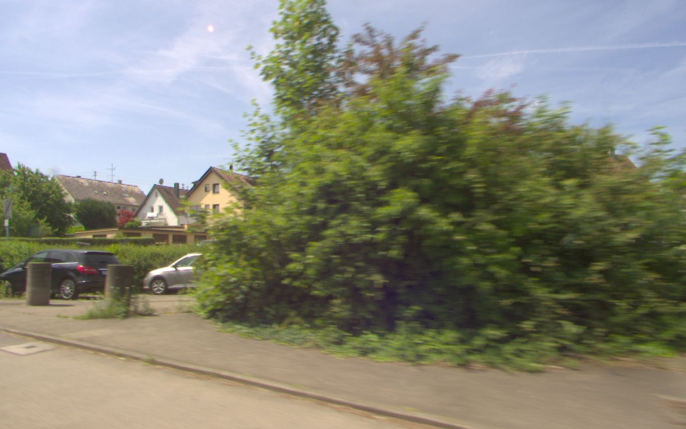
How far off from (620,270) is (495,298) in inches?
70.3

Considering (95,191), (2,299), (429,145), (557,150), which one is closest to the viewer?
(429,145)

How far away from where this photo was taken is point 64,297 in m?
13.0

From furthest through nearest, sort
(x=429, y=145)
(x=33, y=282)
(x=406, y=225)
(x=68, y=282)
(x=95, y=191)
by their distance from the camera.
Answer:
1. (x=95, y=191)
2. (x=68, y=282)
3. (x=33, y=282)
4. (x=429, y=145)
5. (x=406, y=225)

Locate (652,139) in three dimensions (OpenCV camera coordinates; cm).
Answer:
(433, -100, 641)

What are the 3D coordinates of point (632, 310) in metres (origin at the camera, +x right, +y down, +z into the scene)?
(3.87, 1.23, 6.00)

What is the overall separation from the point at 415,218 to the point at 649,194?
3939 mm

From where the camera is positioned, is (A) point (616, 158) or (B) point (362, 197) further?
(A) point (616, 158)

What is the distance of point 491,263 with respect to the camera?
17.3 ft

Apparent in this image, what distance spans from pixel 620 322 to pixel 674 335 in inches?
23.0

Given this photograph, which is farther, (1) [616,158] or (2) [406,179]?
(1) [616,158]

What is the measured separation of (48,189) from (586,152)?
42201 millimetres

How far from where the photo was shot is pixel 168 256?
17842 mm

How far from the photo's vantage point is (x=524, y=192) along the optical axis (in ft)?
19.9

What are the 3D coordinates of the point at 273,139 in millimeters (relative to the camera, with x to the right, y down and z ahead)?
(-1525, -1567, 9682)

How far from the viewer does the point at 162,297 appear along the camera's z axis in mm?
14370

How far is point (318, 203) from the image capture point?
6.00 m

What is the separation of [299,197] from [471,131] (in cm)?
252

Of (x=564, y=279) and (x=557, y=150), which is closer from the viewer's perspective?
(x=564, y=279)

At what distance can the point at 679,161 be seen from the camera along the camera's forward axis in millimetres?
6633

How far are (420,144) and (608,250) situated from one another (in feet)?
10.3

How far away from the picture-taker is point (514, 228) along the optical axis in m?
5.51

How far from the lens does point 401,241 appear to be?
19.3 feet
